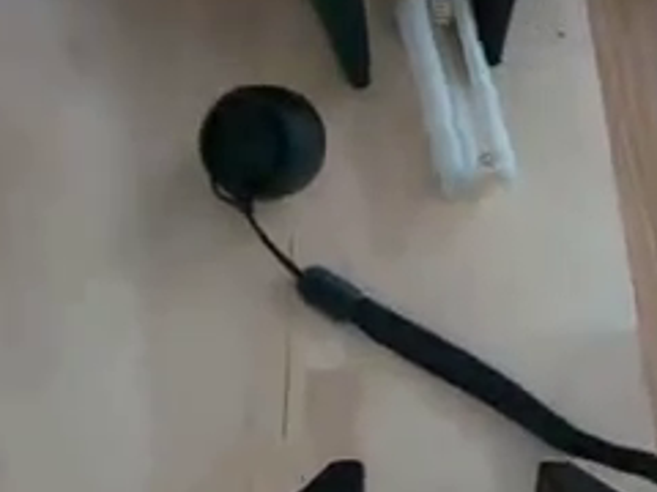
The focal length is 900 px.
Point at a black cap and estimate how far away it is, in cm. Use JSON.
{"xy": [261, 138], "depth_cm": 20.9}
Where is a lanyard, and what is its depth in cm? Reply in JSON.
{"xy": [461, 378], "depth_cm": 22.9}
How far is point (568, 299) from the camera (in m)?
0.24
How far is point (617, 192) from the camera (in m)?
0.25
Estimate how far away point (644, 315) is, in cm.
24.4
